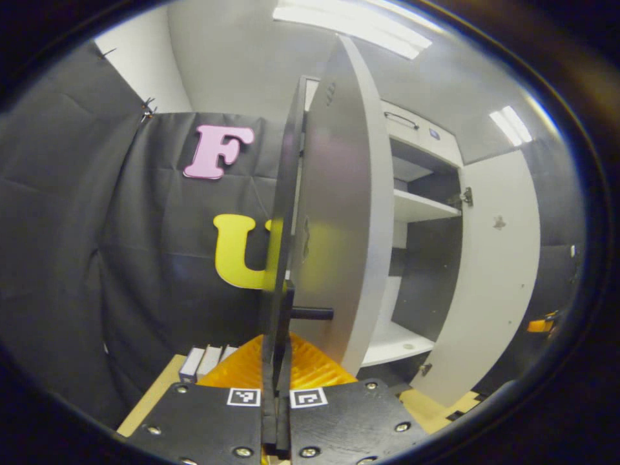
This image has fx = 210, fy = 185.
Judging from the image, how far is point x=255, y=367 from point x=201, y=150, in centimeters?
It comes to 102.5 centimeters.
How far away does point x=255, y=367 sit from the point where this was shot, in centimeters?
8.9 centimeters.
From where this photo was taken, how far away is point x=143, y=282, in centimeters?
I'd say 63.0 centimeters.
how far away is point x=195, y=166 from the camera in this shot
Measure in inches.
I'd estimate 31.5 inches.
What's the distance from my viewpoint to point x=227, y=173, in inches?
I'd say 34.2 inches.
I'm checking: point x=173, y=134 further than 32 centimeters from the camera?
yes
